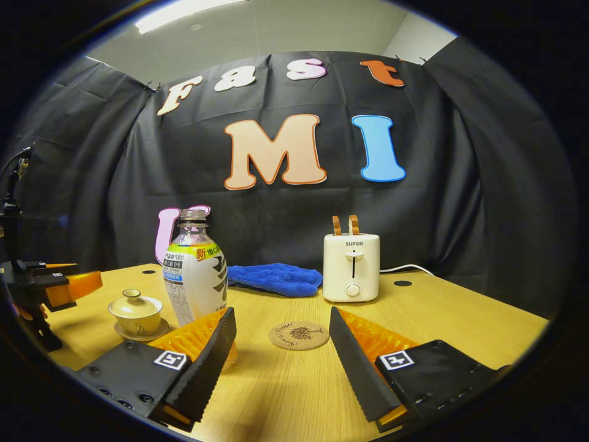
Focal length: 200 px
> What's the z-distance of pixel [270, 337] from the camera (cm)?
approx. 25.3 centimeters
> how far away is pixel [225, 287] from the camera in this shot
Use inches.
approx. 6.8 inches
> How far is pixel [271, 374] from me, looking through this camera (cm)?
approx. 16.3 centimeters
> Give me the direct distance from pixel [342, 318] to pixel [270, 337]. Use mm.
approx. 200 millimeters
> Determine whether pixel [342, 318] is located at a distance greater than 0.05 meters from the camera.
yes
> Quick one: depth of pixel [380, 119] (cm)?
approx. 61.3 centimeters
